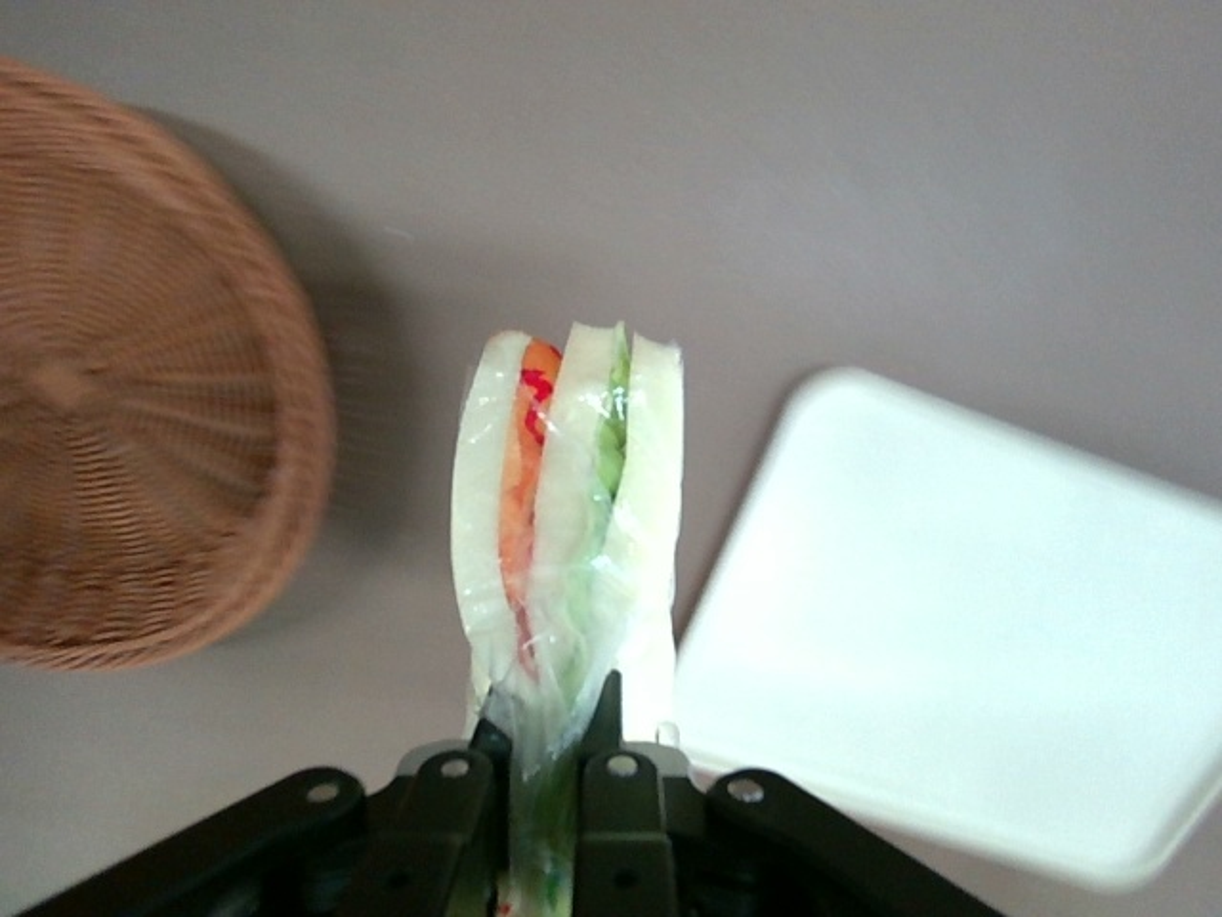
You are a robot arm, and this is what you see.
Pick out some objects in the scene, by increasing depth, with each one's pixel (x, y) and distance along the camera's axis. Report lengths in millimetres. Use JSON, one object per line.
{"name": "brown wicker basket", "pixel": [167, 413], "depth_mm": 385}
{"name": "white plastic tray", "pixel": [927, 616], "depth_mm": 451}

